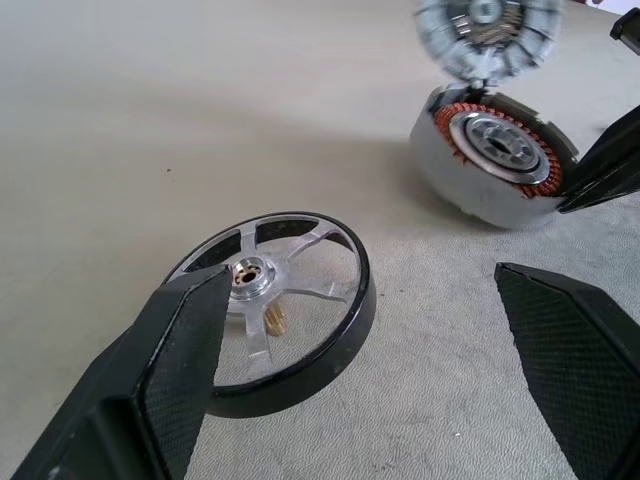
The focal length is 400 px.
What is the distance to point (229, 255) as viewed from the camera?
0.523 feet

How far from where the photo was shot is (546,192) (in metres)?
0.18

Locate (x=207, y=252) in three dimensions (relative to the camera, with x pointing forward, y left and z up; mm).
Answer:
(154, 44, -3)

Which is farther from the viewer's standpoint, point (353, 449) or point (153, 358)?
point (353, 449)

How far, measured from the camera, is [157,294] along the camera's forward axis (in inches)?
3.02

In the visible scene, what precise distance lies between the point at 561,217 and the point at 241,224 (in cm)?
16.3

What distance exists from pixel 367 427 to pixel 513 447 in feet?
0.15

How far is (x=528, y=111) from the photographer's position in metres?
0.21

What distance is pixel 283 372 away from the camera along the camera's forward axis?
0.10m

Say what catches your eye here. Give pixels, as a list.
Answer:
- spoked rotor (282, 301)

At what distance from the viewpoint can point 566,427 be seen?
0.240 feet

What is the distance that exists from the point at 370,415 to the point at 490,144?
0.471 feet

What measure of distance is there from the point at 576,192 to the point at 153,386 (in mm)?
201

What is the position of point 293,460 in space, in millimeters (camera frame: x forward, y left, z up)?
(115, 8, -63)

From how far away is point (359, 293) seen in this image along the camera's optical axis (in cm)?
11.3

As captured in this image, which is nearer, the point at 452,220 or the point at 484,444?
the point at 484,444

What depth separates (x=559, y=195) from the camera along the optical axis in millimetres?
186

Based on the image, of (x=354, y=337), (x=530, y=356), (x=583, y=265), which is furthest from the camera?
(x=583, y=265)
